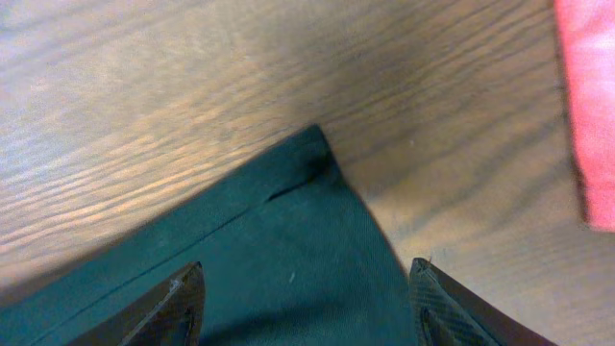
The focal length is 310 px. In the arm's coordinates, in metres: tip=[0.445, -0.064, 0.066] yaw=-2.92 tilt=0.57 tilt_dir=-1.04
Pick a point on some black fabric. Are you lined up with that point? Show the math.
Black fabric: pixel (306, 280)
Spot straight below the gripper: (333, 251)
Error right in the image ≈ -0.016 m
Error up in the image ≈ -0.016 m
Image right, in the arm's axes = (cos(yaw), sin(yaw)) = (cos(-2.92), sin(-2.92)) = (-0.976, -0.220)
Image up, in the arm's axes = (-sin(yaw), cos(yaw)) = (0.220, -0.976)
Move = error right · image right + error up · image up = -0.016 · (-0.976, -0.220) + (-0.016) · (0.220, -0.976) = (0.012, 0.019) m
Target = tip + move = (0.445, -0.064) + (0.012, 0.019) = (0.457, -0.045) m
Distance to move = √(0.012² + 0.019²) = 0.022 m
Lined up (within 0.02 m)? 0.022 ≥ 0.02, so no
